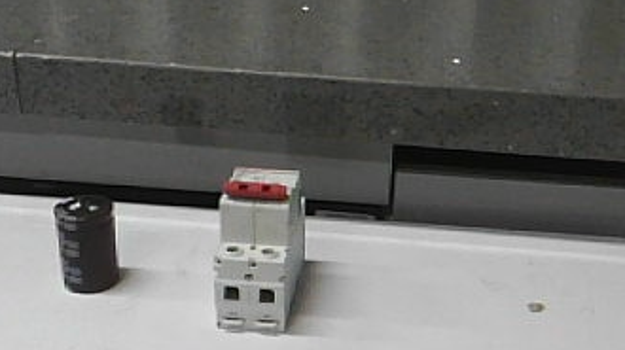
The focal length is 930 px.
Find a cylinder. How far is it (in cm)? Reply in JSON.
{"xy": [84, 216], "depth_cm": 49.2}
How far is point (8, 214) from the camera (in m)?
0.59
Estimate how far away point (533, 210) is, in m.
0.60
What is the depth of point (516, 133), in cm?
55.8
